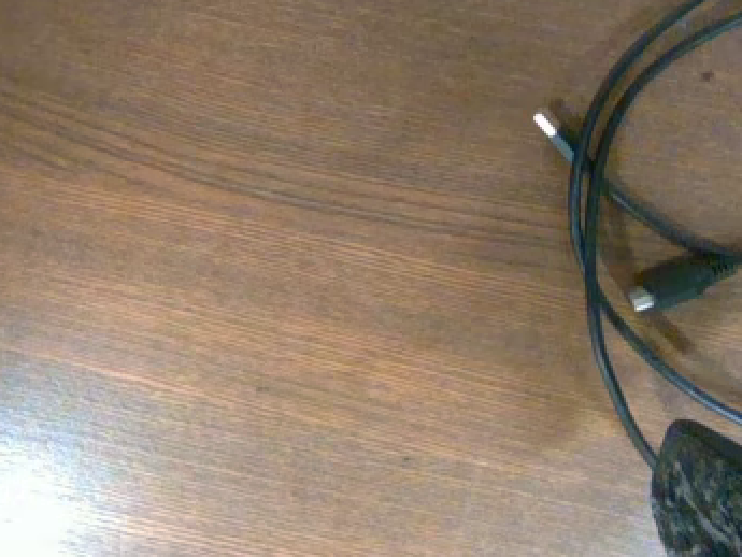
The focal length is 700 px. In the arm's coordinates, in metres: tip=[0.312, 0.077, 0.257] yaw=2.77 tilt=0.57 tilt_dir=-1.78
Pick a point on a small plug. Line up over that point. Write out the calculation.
Small plug: at (674, 280)
Where the gripper would land: (385, 324)
Gap right in the image ≈ 0.142 m
Gap up in the image ≈ 0.024 m
Image right, in the arm's axes = (cos(yaw), sin(yaw)) = (cos(2.77), sin(2.77)) = (-0.932, 0.363)
Image up, in the arm's axes = (-sin(yaw), cos(yaw)) = (-0.363, -0.932)
Move = gap right × image right + gap up × image up = 0.142 × (-0.932, 0.363) + 0.024 × (-0.363, -0.932) = (-0.141, 0.029) m
Goal = tip + move = (0.312, 0.077) + (-0.141, 0.029) = (0.171, 0.106) m
Length of the move = √((-0.141)² + 0.029²) = 0.144 m
Already lined up (within 0.02 m)? 0.144 ≥ 0.02, so no
